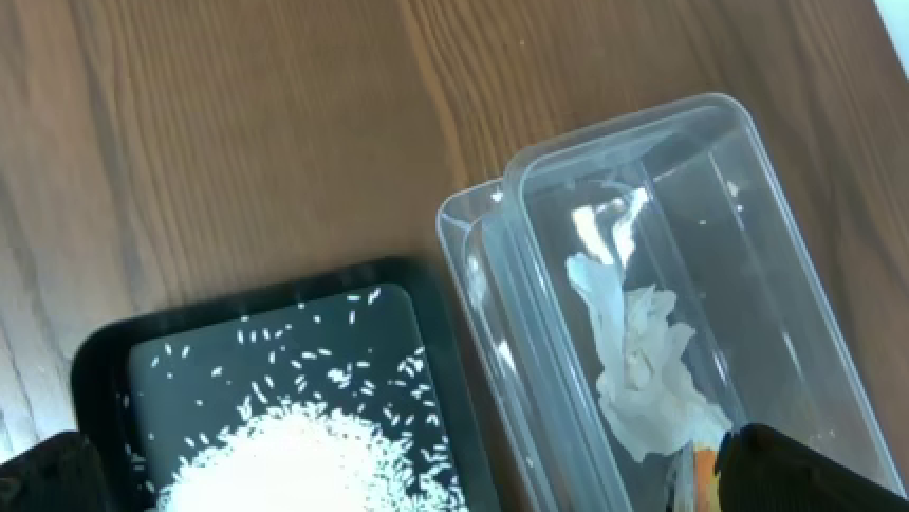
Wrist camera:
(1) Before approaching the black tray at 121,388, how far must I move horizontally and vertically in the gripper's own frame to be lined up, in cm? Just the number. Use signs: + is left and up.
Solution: [+15.1, -16.6]
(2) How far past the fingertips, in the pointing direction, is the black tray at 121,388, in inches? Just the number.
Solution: 8.5
